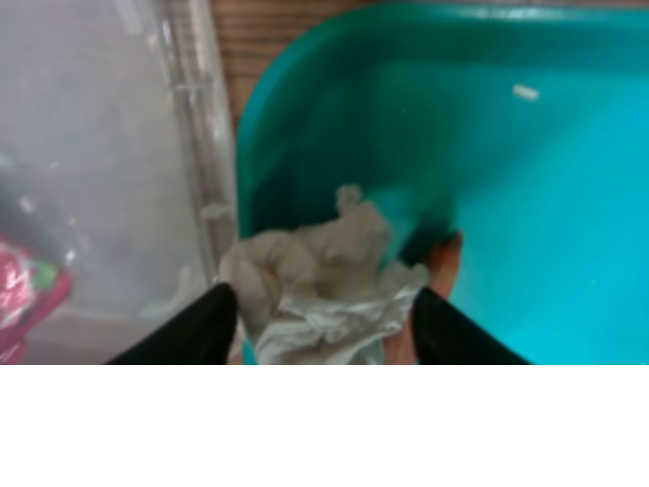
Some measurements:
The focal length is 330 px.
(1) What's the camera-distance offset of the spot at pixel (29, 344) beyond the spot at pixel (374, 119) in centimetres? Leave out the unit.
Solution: 8.5
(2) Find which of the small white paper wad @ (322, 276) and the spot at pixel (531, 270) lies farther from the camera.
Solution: spot at pixel (531, 270)
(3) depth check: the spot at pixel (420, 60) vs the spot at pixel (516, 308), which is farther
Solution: spot at pixel (516, 308)
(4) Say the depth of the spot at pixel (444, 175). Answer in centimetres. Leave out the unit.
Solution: 11.0
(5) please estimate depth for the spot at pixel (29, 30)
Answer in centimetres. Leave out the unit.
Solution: 12.2
